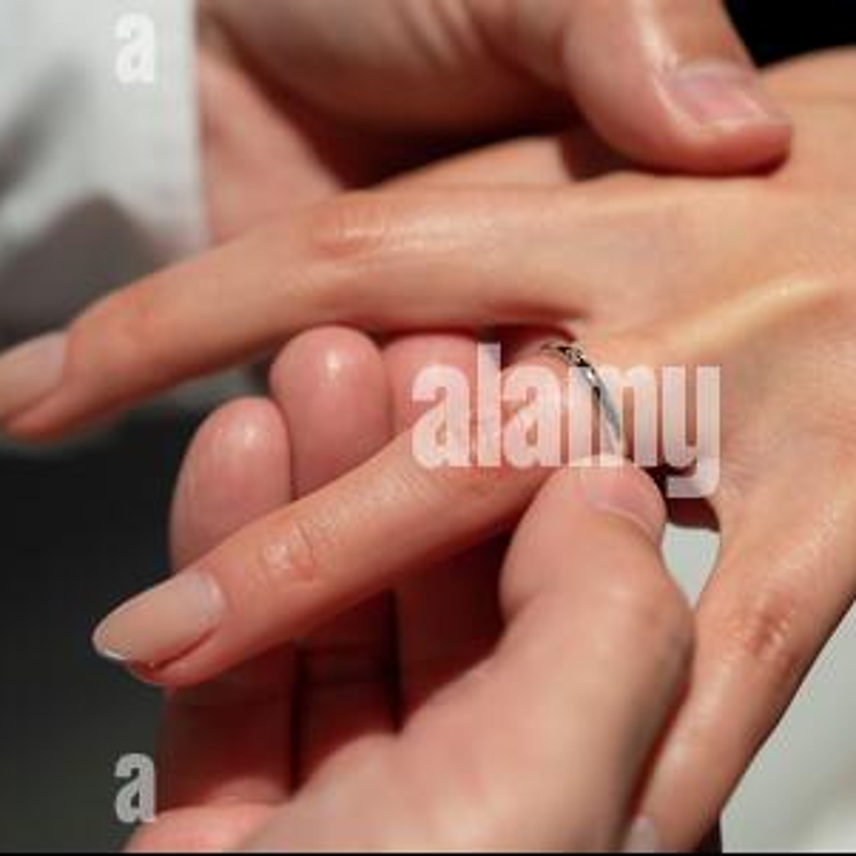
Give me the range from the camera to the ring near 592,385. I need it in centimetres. 24.6 cm
